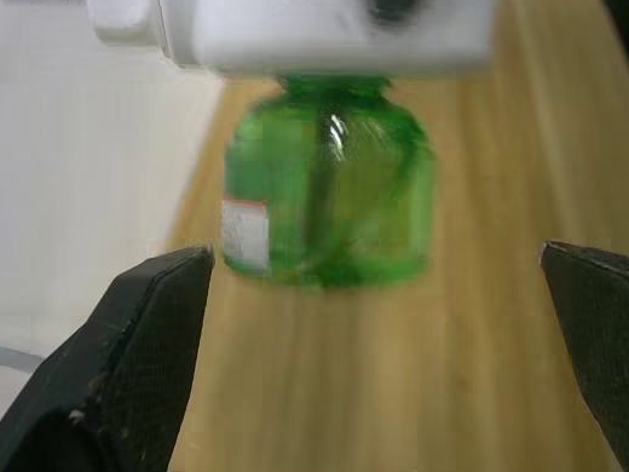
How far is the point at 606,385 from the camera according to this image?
77 millimetres

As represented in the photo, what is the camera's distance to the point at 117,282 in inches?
3.08

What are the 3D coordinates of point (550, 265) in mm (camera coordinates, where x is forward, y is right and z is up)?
(98, 50, -6)

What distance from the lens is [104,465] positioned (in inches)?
2.47

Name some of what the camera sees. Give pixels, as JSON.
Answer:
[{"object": "green liquid bottle", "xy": [324, 179]}]

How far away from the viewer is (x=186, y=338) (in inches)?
3.38

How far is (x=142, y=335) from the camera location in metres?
0.069

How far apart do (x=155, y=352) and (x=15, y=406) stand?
0.018 metres

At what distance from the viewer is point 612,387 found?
0.246ft

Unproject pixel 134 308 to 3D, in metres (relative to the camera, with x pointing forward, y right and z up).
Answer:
(0.071, -0.026, -0.010)

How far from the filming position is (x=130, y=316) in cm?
6.9

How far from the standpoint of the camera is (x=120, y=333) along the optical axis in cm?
6.7
